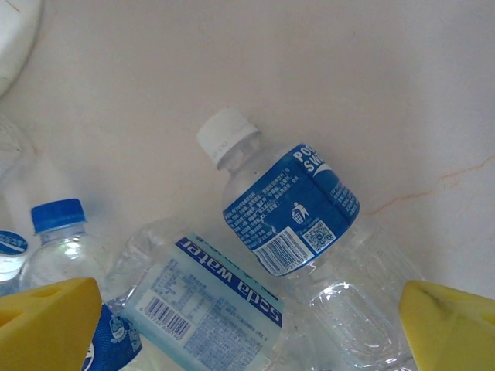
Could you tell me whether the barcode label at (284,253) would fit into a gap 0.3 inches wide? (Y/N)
N
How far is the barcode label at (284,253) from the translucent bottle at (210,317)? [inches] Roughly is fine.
2 inches
